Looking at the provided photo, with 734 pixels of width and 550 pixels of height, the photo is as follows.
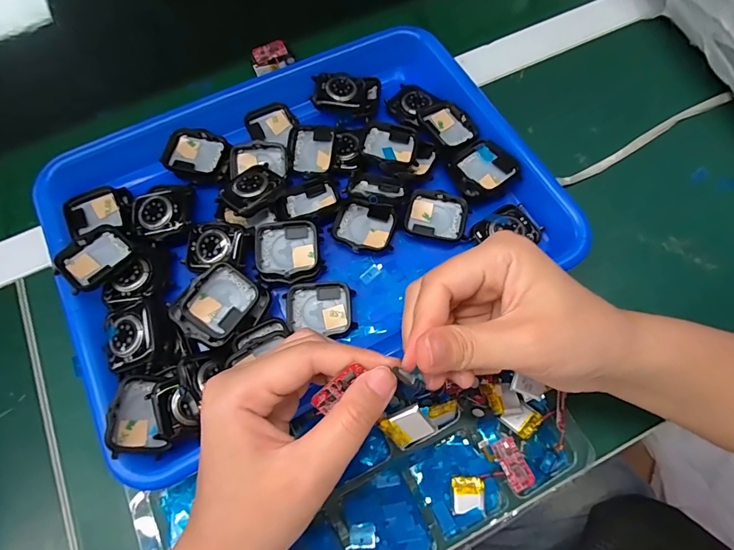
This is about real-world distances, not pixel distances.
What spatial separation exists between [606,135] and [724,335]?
20.2cm

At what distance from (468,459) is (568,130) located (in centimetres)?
27.6

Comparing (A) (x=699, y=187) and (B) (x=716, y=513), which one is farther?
(B) (x=716, y=513)

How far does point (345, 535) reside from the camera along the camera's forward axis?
9.93 inches

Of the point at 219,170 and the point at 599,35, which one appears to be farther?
the point at 599,35

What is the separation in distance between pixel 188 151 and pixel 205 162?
1.9 centimetres

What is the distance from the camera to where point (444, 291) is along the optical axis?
191mm

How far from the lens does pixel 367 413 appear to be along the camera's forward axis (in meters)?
0.177

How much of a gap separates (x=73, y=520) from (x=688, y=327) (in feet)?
1.220

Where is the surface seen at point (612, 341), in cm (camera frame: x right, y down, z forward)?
(11.2, 3.0, 19.3)

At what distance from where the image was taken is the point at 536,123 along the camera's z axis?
358 mm

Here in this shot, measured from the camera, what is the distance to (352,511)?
0.256 m

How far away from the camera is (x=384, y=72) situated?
367 mm

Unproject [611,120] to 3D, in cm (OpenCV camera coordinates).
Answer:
(20.9, -13.2, 36.2)

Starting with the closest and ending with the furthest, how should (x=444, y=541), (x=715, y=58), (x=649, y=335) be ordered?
(x=649, y=335) < (x=444, y=541) < (x=715, y=58)

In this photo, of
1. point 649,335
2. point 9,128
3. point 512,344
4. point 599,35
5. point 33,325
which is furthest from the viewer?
point 9,128

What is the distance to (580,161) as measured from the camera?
34.3cm

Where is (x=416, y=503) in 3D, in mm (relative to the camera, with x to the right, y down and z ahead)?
(30, 138, 256)

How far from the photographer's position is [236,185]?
0.298m

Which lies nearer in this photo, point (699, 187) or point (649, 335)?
point (649, 335)

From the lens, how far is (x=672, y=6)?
375mm

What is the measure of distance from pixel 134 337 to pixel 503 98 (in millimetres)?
340

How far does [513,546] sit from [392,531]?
0.231 m
